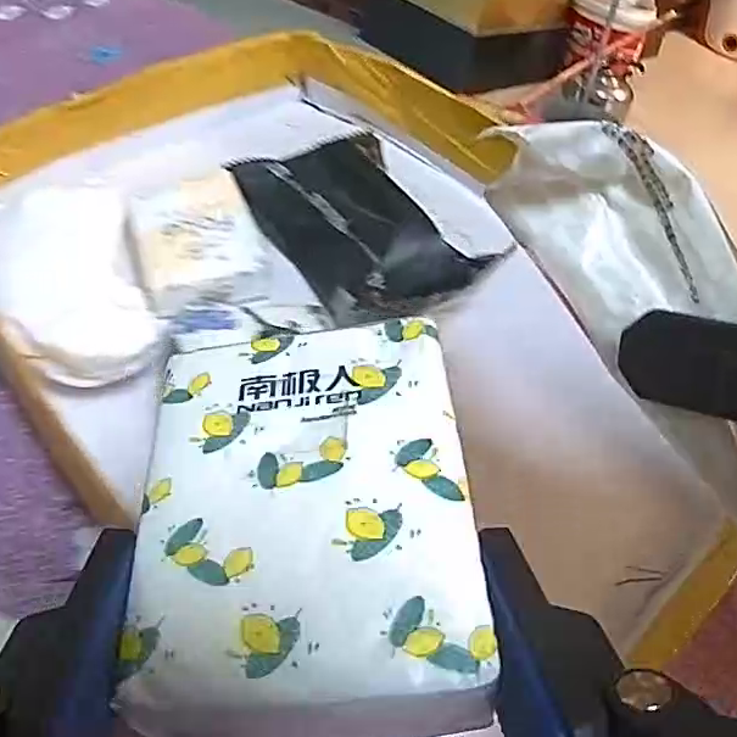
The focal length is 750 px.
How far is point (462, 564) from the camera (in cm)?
10.0
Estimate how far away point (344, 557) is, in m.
0.103
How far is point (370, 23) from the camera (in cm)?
229.0
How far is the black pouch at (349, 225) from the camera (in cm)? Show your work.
Real size ≈ 5.1 cm
Edges: (295, 269), (400, 186)
Size in the image = sqrt((400 - 295)^2 + (269 - 186)^2) = 134 px
Depth = focal length * real size / size in the image = 750 * 5.1 / 134 = 28.5 cm
